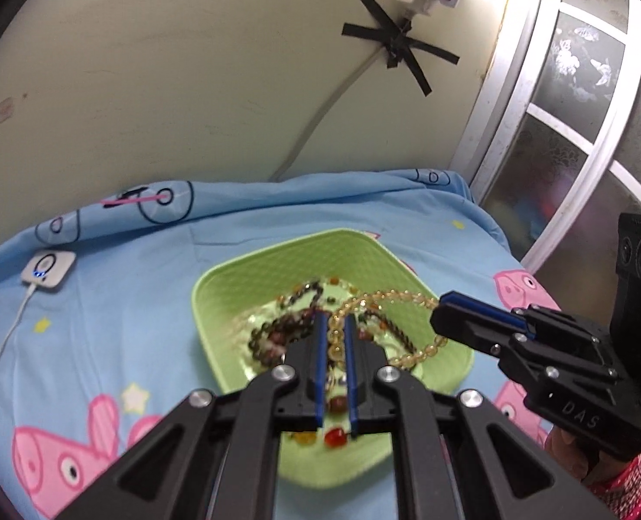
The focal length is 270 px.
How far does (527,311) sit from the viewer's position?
123 mm

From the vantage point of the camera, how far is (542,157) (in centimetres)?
35.6

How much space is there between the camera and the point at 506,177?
17.69 inches

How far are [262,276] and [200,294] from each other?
0.059m

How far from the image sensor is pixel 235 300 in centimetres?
21.3

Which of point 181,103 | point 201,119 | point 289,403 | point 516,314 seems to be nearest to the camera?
point 289,403

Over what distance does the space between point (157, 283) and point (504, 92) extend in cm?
63.4

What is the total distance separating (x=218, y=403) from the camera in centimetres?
7.0

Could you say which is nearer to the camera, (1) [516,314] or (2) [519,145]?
(1) [516,314]

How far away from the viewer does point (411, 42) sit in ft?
0.863

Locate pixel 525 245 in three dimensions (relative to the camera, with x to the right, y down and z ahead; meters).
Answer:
(0.442, -0.031, 0.453)

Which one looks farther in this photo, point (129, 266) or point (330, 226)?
point (330, 226)

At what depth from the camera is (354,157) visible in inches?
15.20

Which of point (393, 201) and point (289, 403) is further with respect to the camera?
point (393, 201)

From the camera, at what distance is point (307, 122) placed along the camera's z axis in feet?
1.023

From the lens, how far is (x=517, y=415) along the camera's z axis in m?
0.177

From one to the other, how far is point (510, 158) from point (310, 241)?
0.487 metres

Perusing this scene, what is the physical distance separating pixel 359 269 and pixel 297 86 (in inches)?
8.91

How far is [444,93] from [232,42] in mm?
352

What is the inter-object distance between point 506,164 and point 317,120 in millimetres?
417

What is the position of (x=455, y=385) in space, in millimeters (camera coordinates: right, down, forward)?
(95, 89, 157)

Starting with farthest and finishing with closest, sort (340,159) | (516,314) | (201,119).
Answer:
(340,159), (201,119), (516,314)

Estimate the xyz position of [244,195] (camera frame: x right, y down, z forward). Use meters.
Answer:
(-0.088, -0.075, 0.295)
